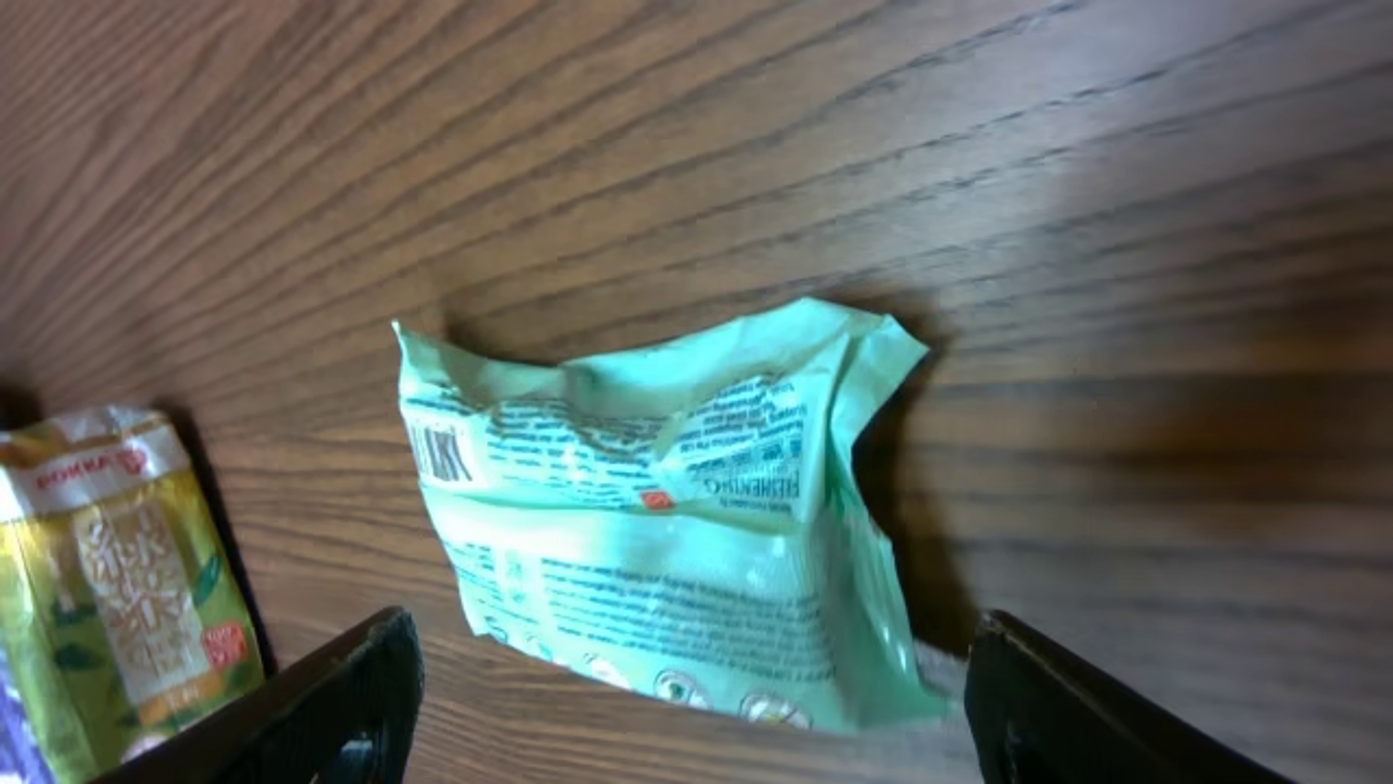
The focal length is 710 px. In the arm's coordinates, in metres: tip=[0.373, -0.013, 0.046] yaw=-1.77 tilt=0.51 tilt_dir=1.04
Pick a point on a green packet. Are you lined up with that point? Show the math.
Green packet: at (664, 541)
Going straight down, the gripper lands at: (760, 567)
Offset right in the picture ≈ -0.019 m
Offset up in the picture ≈ 0.000 m
Picture right, in the arm's axes = (cos(yaw), sin(yaw)) = (cos(-1.77), sin(-1.77)) = (-0.198, -0.980)
Picture up, in the arm's axes = (-sin(yaw), cos(yaw)) = (0.980, -0.198)
Move = offset right · picture right + offset up · picture up = -0.019 · (-0.198, -0.980) + 0.000 · (0.980, -0.198) = (0.004, 0.019) m
Goal = tip + move = (0.373, -0.013) + (0.004, 0.019) = (0.377, 0.006) m
Length of the move = √(0.004² + 0.019²) = 0.019 m
Lined up (within 0.02 m)? 0.019 < 0.02, so yes
